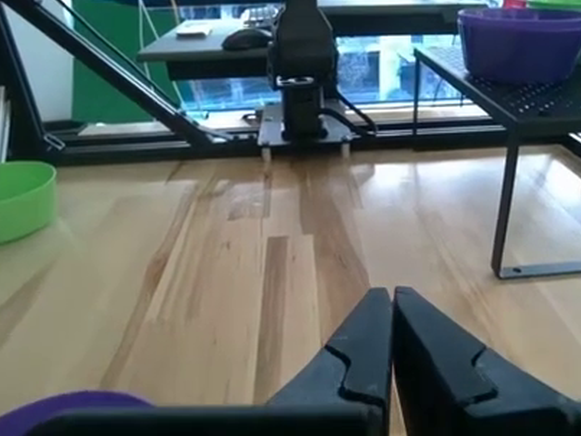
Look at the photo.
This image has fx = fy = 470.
When the point at 7,46 and the point at 343,12 are compared by camera distance, the farther is the point at 343,12.
Out of the point at 154,205 and the point at 495,306, the one further from the camera is the point at 154,205.
In terms of distance to the camera, between the point at 191,231 and the point at 332,348 the larger belongs to the point at 191,231.
The camera sees the point at 428,175 at a depth of 563 millimetres.
From the point at 7,46 to the point at 332,348 it is 673 millimetres.
